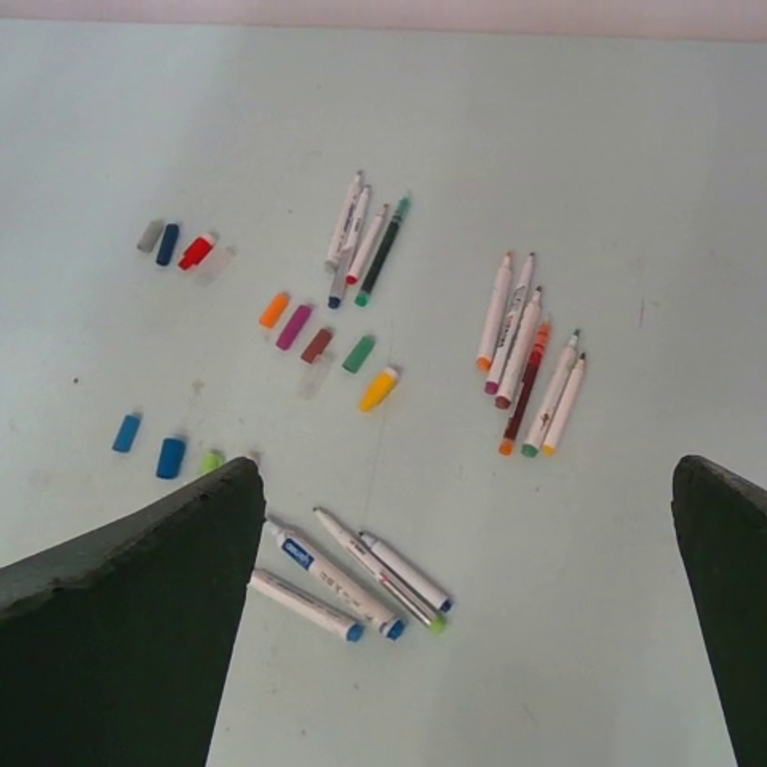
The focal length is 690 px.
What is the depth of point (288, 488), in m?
0.533
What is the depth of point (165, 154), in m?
0.701
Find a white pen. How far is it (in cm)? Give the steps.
Location: (347, 539)
Edge pixels: (313, 508), (442, 629)
Size in pixels = √((442 - 313)² + (629 - 508)²) = 177 px
Actual size ≈ 13.1 cm
Distance = focal length · actual size / size in pixels = 690 · 13.1 / 177 = 51.1 cm
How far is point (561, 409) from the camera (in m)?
0.518
